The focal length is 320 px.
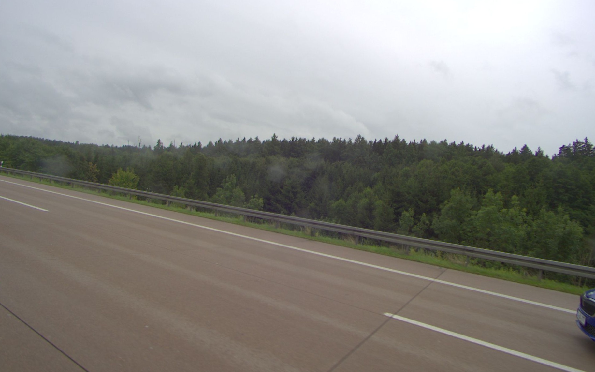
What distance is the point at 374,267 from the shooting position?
28.7 feet

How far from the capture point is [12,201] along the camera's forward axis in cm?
1222

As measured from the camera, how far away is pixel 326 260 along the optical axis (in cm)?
883

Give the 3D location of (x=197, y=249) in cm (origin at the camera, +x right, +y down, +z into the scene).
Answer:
(-245, 151, 785)

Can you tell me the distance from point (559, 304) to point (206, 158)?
250ft

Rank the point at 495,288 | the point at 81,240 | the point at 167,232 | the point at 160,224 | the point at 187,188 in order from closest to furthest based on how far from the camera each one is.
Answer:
the point at 81,240 < the point at 495,288 < the point at 167,232 < the point at 160,224 < the point at 187,188

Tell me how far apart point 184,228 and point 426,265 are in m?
8.45

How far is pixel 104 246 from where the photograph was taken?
679cm

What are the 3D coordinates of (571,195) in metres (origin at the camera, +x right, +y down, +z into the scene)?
(66.81, 2.19, 77.60)

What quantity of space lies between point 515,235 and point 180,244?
99.8 ft

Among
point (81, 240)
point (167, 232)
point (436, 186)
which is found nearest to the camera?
point (81, 240)

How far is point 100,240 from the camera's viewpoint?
742 cm

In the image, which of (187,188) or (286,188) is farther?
(187,188)

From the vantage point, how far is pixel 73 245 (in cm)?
658

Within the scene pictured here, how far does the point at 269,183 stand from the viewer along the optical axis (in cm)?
5756

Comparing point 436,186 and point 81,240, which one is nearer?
point 81,240

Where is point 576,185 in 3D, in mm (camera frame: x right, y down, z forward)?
(68753, -238, 78602)

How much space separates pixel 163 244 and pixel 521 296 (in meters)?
8.62

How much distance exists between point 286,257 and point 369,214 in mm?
40648

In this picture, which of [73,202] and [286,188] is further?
[286,188]

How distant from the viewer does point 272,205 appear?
57.8 meters

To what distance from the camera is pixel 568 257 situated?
1080 inches

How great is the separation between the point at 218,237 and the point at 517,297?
27.1 ft
